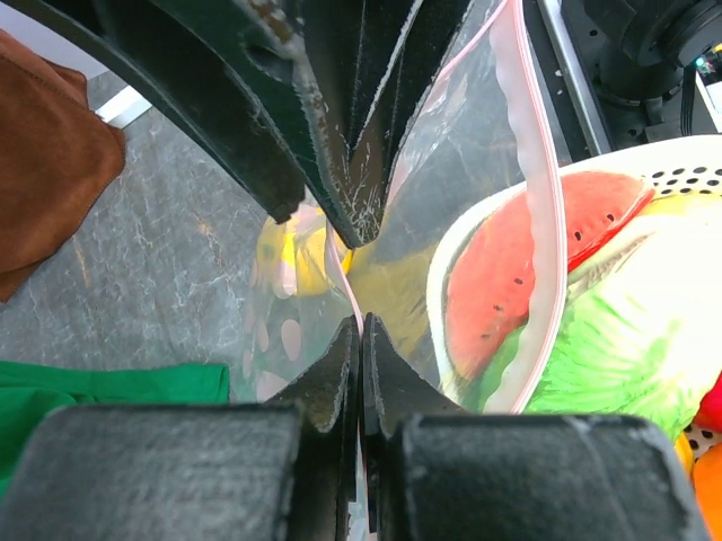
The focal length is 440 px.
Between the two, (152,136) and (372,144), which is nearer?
(372,144)

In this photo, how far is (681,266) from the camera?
0.221 meters

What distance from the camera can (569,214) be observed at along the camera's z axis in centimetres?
26.3

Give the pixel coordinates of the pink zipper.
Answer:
[530, 169]

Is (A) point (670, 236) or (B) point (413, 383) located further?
(A) point (670, 236)

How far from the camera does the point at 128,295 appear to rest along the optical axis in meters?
0.494

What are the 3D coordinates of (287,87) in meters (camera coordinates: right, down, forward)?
(-0.014, -0.032, 0.077)

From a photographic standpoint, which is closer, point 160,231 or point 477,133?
point 477,133

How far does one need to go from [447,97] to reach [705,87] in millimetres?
207

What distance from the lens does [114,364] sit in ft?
1.575

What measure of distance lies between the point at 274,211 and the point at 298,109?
70 millimetres

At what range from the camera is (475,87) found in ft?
1.324

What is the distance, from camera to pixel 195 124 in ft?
0.368

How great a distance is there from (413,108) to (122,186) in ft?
1.697

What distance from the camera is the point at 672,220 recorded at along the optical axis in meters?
0.243

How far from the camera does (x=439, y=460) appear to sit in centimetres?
3.2

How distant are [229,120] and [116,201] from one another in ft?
1.607

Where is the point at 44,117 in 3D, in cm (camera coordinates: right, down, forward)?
(-33.5, -16.0, 45.4)
